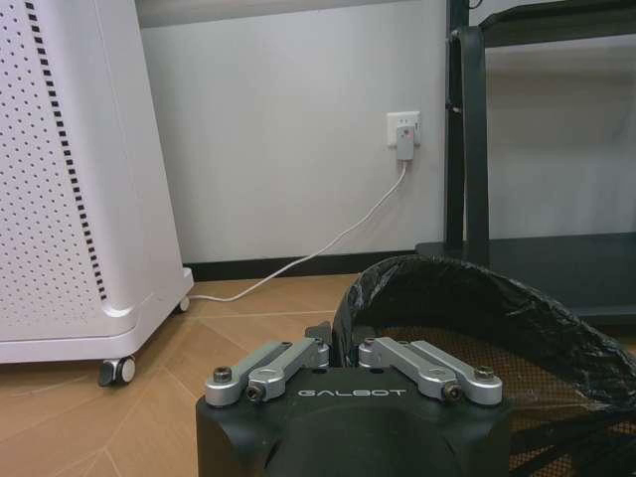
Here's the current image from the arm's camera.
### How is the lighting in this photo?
Soft, even indoor light

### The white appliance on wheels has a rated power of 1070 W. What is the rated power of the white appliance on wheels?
Its rated power is 1070 W.

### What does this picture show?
A robot gripper is at a mesh bin lined with a black plastic bag, with a white wheeled appliance, a wall outlet and a black rack nearby.

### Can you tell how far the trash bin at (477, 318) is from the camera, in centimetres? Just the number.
28.5

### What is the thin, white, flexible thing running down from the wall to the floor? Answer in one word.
Cable

